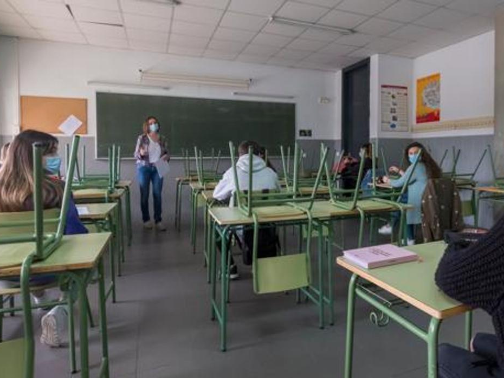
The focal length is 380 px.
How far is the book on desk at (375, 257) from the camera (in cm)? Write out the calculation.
Edges: (348, 262), (413, 251)
Actual span ≈ 21.9 cm
Span in the image = sqrt((413 - 348)^2 + (262 - 251)^2) = 66 px
Distance from the camera = focal length * actual span / span in the image = 380 * 21.9 / 66 = 126.1 cm
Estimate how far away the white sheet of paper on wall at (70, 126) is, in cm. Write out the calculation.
Edges: (77, 118), (63, 134)
Actual span ≈ 30.8 cm
Span in the image = sqrt((77 - 63)^2 + (134 - 118)^2) = 21 px
Distance from the camera = focal length * actual span / span in the image = 380 * 30.8 / 21 = 557.3 cm
